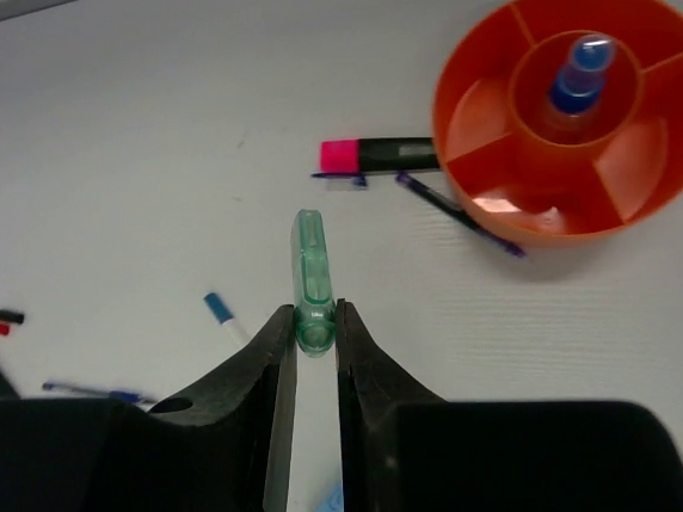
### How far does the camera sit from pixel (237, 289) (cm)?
Approximately 41.6 cm.

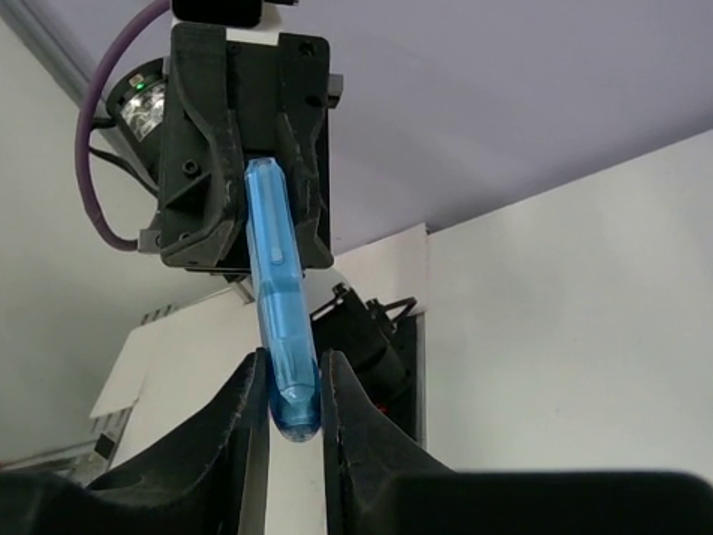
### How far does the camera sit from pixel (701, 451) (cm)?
Approximately 46.3 cm.

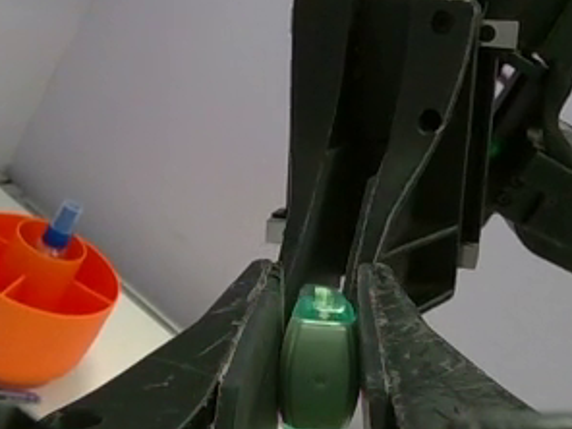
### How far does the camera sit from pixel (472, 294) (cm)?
Approximately 79.9 cm.

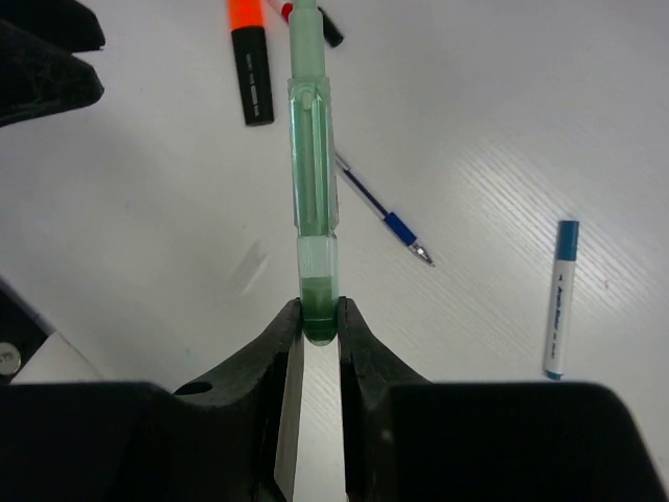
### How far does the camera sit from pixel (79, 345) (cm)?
Approximately 36.8 cm.

